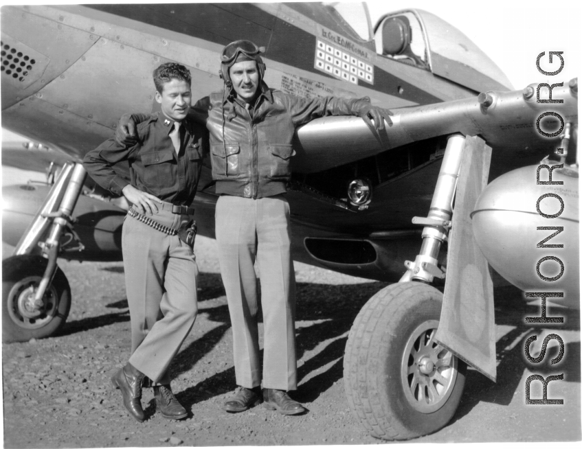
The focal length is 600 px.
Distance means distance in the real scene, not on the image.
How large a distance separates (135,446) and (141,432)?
0.43 ft

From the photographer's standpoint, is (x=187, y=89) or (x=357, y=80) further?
(x=357, y=80)

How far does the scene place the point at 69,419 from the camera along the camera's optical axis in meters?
3.30

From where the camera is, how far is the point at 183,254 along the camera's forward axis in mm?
3215

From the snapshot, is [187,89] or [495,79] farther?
[495,79]

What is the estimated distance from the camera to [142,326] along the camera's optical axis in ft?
10.6

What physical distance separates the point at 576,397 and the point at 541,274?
1.00m

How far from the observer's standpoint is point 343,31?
13.9 ft

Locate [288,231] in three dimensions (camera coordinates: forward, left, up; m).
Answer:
(3.19, 0.01, -0.03)

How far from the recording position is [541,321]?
3033mm

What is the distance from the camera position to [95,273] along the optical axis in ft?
29.5

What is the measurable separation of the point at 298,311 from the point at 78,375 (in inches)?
104

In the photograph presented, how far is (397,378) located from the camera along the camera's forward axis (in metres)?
2.71

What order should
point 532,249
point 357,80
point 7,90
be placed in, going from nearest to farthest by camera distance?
point 532,249 → point 7,90 → point 357,80

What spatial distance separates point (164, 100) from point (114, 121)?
72 cm

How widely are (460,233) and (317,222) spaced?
75.8 inches

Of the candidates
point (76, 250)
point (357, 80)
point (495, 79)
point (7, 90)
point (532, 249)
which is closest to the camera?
point (532, 249)

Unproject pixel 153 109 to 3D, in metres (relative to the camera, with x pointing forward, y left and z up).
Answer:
(3.64, 0.83, 0.70)

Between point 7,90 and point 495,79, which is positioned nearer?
point 7,90

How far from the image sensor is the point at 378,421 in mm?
2703

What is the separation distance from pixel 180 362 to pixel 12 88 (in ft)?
7.02

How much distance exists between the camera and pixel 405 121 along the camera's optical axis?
3141 millimetres

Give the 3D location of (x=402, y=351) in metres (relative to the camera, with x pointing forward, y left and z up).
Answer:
(2.76, -0.51, -0.59)
